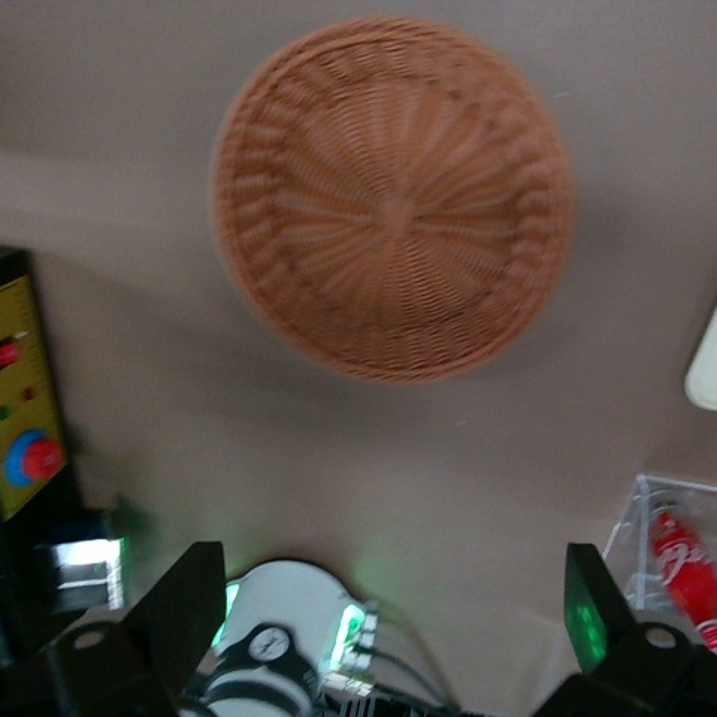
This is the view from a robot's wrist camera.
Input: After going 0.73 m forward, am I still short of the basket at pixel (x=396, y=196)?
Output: no
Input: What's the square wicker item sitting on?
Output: It's round, not square, and it's on a plain greyish surface.
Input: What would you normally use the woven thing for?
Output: Holding or serving items such as bread or fruit
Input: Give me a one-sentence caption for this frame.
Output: A robot's gripper hovers over a grey surface with several objects around it.
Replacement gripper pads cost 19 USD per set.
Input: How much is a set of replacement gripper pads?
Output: 19 USD
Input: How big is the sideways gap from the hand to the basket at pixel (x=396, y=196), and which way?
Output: 0.027 m to the left
